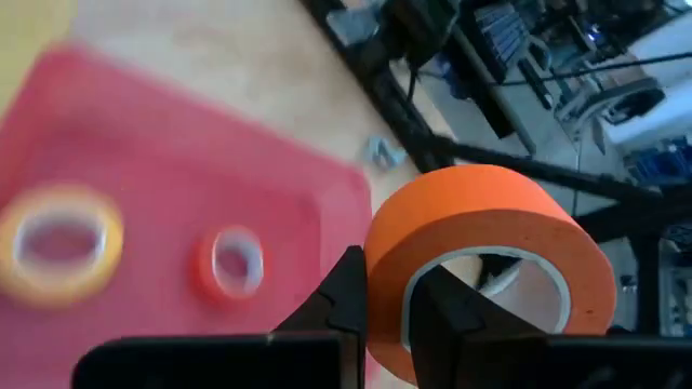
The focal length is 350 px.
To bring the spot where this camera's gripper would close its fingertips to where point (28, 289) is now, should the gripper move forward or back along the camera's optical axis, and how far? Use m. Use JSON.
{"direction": "forward", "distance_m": 0.079}

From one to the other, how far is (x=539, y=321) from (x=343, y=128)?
381 millimetres

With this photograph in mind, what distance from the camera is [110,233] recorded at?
0.218 meters

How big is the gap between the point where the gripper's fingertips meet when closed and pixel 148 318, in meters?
0.206

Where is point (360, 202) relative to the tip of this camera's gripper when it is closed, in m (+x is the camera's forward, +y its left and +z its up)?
(0.224, -0.001, 0.015)

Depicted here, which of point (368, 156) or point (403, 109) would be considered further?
point (403, 109)

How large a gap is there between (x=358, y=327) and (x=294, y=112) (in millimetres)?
371

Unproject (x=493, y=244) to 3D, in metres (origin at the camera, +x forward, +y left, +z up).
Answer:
(0.082, -0.034, -0.011)

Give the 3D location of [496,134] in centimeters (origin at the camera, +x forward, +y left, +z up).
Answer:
(78.9, -33.5, 14.4)

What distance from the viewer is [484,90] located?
2.454 ft

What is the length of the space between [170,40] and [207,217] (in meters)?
0.182

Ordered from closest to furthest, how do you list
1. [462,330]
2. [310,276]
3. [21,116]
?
[462,330] < [21,116] < [310,276]

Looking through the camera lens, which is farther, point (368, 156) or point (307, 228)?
point (368, 156)

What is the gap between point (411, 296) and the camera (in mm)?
88

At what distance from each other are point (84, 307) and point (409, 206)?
23.3 centimetres

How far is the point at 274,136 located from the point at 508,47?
0.730 m

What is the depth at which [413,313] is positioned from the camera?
0.289 feet

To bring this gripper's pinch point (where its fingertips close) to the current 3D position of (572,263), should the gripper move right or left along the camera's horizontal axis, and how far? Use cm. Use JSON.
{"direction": "right", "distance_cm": 4.4}

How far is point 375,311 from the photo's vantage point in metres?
0.089

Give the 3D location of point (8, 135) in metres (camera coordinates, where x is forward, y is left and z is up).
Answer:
(0.176, 0.173, 0.032)

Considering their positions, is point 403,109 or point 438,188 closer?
point 438,188

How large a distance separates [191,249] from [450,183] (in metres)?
0.241

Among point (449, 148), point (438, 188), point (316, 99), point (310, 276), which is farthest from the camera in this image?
point (449, 148)

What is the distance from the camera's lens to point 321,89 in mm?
457

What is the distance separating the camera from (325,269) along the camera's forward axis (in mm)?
343

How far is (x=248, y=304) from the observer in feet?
0.941

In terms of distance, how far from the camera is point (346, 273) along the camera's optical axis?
85 mm
